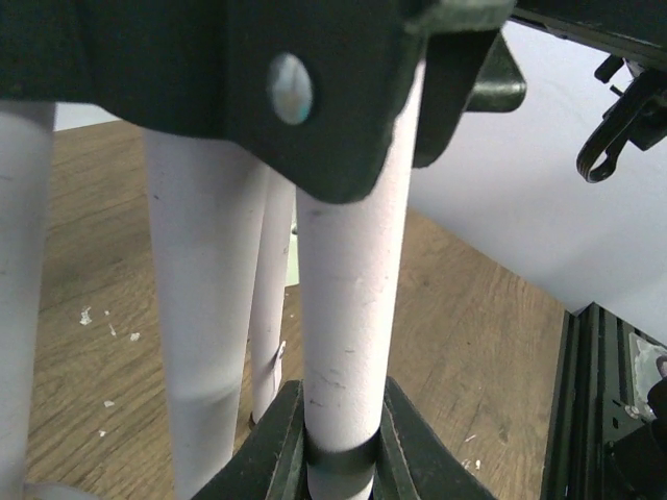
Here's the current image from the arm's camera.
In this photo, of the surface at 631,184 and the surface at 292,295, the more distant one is the surface at 631,184.
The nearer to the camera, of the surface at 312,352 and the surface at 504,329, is the surface at 312,352.
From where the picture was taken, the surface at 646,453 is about 38.8cm away.
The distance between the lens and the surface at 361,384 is 6.2cm.
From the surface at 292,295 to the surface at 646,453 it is 38.2cm.
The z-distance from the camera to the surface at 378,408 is 6.9cm.
